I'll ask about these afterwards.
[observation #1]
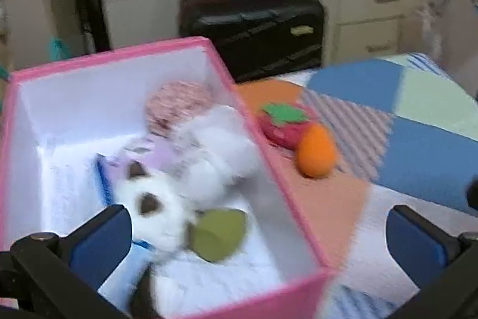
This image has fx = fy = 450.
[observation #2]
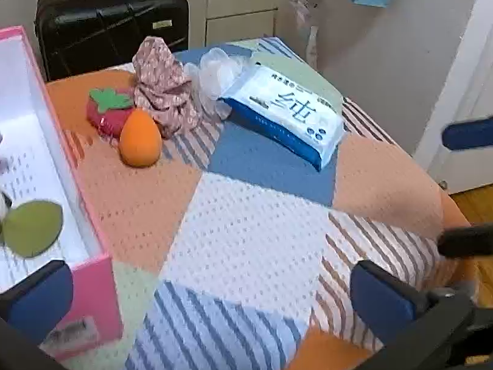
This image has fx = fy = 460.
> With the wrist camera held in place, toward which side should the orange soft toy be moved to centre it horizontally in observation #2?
right
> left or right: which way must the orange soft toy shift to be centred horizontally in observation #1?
left
